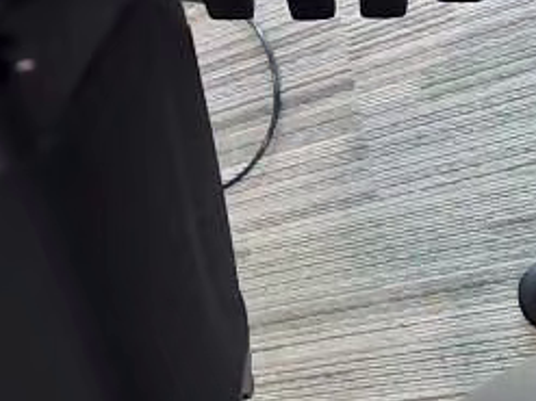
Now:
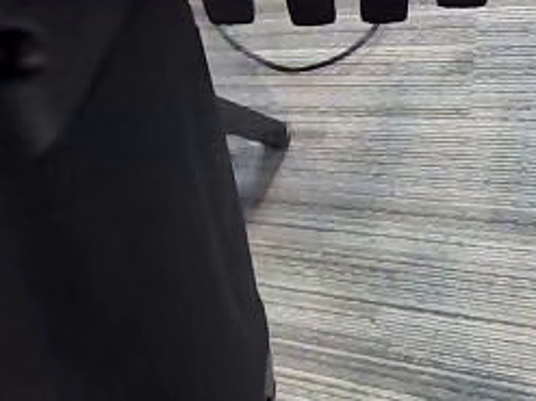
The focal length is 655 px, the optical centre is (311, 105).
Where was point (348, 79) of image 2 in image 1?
[257, 191]
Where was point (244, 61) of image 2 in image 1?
hidden
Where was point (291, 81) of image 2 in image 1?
hidden
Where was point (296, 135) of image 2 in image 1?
hidden
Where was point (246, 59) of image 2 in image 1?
hidden
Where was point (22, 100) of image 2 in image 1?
on the gripper
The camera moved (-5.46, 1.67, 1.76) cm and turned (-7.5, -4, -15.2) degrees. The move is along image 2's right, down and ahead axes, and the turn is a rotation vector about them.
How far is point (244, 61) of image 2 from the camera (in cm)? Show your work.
Same point in image 1: hidden, so can't triangulate
Depth by eye ≈ 72.3 cm
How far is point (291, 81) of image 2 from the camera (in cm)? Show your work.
Same point in image 1: hidden, so can't triangulate
Depth by eye ≈ 69.3 cm
